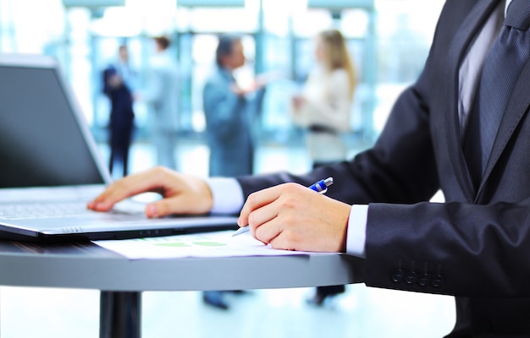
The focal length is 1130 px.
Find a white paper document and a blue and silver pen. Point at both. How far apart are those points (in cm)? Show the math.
White paper document: at (195, 247), depth: about 136.1 cm
Blue and silver pen: at (314, 187), depth: about 142.2 cm
Offset in the image plane: about 16.2 cm
Depth offset = 142.2 - 136.1 = 6.1 cm
Total distance = sqrt(offset in the image plane^2 + depth offset^2) = sqrt(16.2^2 + 6.1^2) = 17.3 cm
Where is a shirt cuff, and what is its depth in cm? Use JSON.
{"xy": [357, 231], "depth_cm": 135.5}
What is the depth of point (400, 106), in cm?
166.0
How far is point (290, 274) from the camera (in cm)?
132.0
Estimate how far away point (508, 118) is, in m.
1.454
